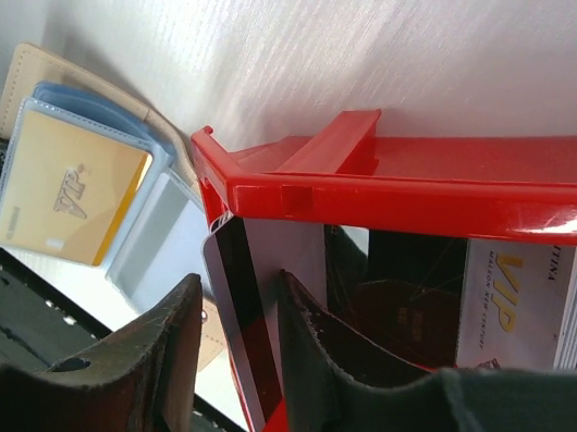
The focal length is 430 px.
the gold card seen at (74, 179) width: 53 mm
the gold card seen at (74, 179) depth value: 192 mm
